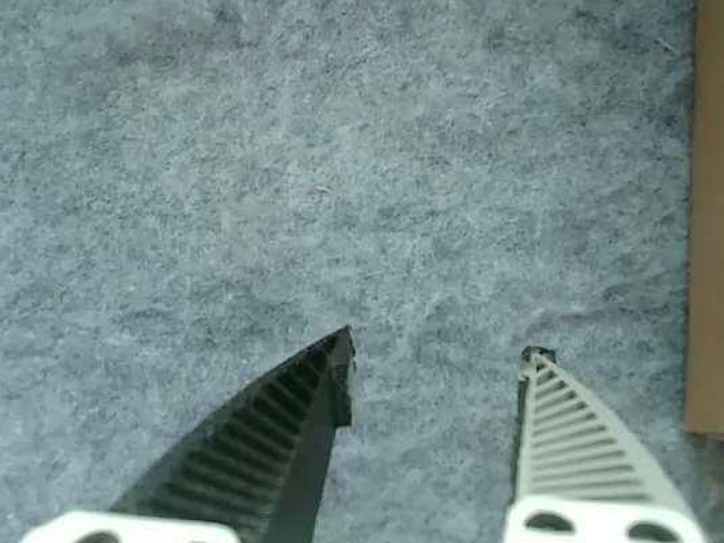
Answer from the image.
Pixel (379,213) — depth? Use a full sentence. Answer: From where the picture was taken, pixel (379,213) is about 158 millimetres away.
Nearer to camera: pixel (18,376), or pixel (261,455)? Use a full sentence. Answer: Of pixel (18,376) and pixel (261,455), nearest the camera position is pixel (261,455).
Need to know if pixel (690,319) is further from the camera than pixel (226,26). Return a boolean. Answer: false
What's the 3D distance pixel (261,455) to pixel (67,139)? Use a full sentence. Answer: Going straight from pixel (261,455) to pixel (67,139) covers 124 millimetres.
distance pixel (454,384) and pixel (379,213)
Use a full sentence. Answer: Going straight from pixel (454,384) to pixel (379,213) covers 47 millimetres.
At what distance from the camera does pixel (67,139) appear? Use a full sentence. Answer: The distance between the lens and pixel (67,139) is 175 millimetres.
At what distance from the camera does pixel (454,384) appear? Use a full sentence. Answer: From where the picture was taken, pixel (454,384) is about 145 millimetres away.
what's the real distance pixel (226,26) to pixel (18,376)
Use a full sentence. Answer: distance from pixel (226,26) to pixel (18,376) is roughly 111 millimetres
